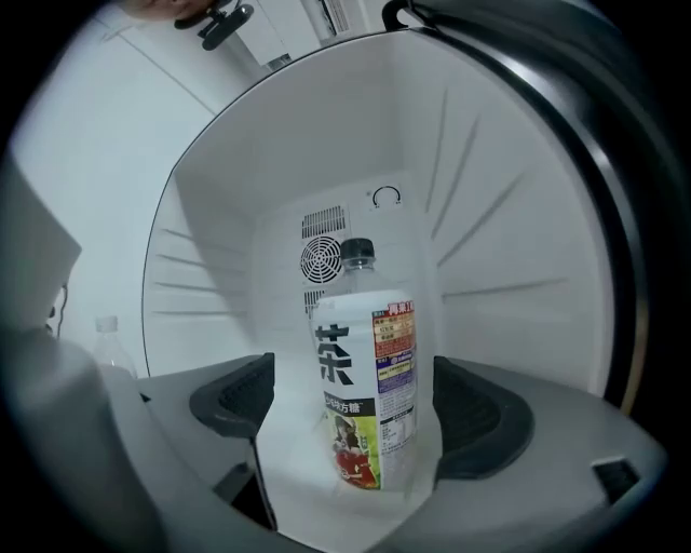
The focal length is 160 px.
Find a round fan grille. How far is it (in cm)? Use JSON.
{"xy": [320, 261], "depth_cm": 26.9}
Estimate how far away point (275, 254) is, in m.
0.309
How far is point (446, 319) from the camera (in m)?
0.184
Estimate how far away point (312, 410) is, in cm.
25.5
